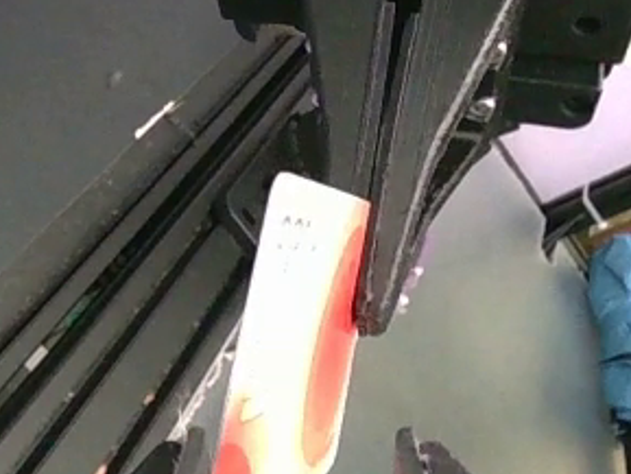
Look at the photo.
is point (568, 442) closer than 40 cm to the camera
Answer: no
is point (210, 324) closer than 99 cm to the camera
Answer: yes
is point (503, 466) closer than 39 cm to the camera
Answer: no
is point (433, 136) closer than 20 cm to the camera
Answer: yes
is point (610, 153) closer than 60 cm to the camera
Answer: no
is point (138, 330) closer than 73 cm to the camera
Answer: yes
